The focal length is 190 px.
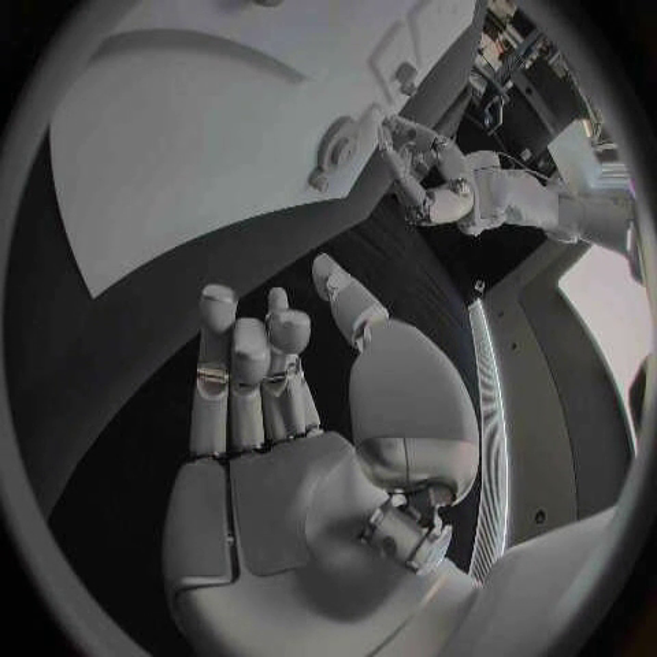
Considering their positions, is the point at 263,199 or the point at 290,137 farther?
the point at 263,199

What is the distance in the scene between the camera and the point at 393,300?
4.887 feet

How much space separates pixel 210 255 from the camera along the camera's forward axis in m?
0.165

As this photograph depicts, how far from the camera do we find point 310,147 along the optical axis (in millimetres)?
148

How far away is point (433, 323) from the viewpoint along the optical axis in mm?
1691

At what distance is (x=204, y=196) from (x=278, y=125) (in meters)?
0.069

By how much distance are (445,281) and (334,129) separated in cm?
266.8

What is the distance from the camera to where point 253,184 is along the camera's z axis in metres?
0.133

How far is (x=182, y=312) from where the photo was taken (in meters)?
0.175

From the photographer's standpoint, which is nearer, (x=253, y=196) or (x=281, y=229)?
(x=253, y=196)

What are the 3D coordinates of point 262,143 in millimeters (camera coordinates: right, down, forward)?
(-46, -111, 107)

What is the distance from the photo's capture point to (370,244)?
5.199ft

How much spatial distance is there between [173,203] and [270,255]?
0.193 metres

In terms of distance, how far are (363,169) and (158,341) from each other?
408mm

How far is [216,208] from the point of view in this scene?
0.392 feet

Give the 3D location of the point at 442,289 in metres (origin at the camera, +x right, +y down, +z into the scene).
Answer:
(1.527, -0.396, 2.061)

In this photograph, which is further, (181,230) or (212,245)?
(212,245)

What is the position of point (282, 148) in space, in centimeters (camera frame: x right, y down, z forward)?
(-3.4, -12.2, 12.6)

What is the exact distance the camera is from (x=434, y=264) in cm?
215.9

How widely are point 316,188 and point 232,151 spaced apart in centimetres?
11.9

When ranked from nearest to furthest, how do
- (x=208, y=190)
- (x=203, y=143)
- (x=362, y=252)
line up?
(x=203, y=143)
(x=208, y=190)
(x=362, y=252)

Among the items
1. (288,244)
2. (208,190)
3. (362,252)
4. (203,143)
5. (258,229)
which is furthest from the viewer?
(362,252)

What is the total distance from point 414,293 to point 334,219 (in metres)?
1.540
